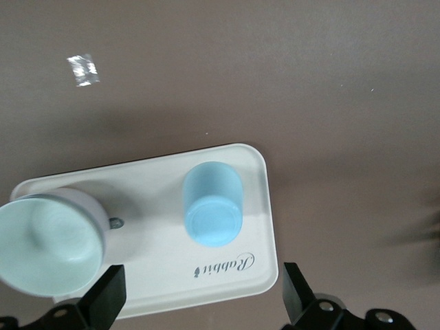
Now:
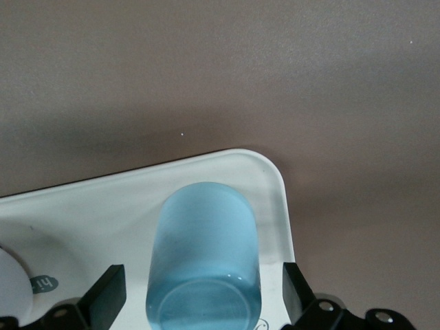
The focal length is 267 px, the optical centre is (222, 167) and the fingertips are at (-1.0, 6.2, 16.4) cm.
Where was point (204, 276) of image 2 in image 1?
[213, 202]
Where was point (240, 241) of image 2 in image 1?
[233, 190]
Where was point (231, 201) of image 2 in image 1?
[230, 172]
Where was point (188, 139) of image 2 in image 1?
[207, 135]
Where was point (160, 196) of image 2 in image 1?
[186, 169]
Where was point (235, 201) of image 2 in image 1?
[232, 173]
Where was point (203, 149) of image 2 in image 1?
[216, 142]
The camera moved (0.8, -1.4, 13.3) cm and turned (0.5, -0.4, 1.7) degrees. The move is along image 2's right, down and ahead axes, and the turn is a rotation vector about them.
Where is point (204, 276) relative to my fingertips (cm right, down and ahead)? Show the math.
Match in image 1: (213, 202)
Lens distortion: small
Without the rotation = (213, 202) rotated by (-0.5, 0.4, -1.7) degrees = (216, 205)
Shift in y = 205 - 276 = -71 px
Pixels from centre = 205 - 167 = 38 px
Depth = (focal length * move down - pixels from centre * move ahead) / shift = (267 * (-1.4) - 38 * 13.3) / (-71) = (-373.8 - 505.4) / (-71) = -879.2 / (-71) = 12.4 cm
Right of the camera = (x - centre x) * depth / focal length = (204 - 222) * 12.4 / 267 = -0.8 cm
Down from the camera = (y - centre y) * depth / focal length = (276 - 167) * 12.4 / 267 = 5.1 cm
From the fingertips = (right, down, depth) - fingertips = (-0.8, 5.1, 12.4) - (-1.0, 6.2, 16.4) = (0.2, -1.1, -4.0) cm
Is that point where the fingertips would close? maybe
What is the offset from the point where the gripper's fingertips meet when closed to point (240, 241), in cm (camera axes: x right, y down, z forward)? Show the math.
Match in image 1: (233, 190)
Lens distortion: small
Without the rotation = (233, 190) rotated by (-0.5, 0.4, -1.7) degrees = (236, 192)
Shift in y = 192 - 241 = -49 px
Pixels from centre = 192 - 167 = 25 px
Depth = (focal length * move down - pixels from centre * move ahead) / shift = (267 * (-1.4) - 25 * 13.3) / (-49) = (-373.8 - 332.5) / (-49) = -706.3 / (-49) = 14.4 cm
Right of the camera = (x - centre x) * depth / focal length = (240 - 222) * 14.4 / 267 = 1.0 cm
Down from the camera = (y - centre y) * depth / focal length = (241 - 167) * 14.4 / 267 = 4.0 cm
From the fingertips = (right, down, depth) - fingertips = (1.0, 4.0, 14.4) - (-1.0, 6.2, 16.4) = (2.0, -2.2, -2.0) cm
Is that point where the fingertips would close? no
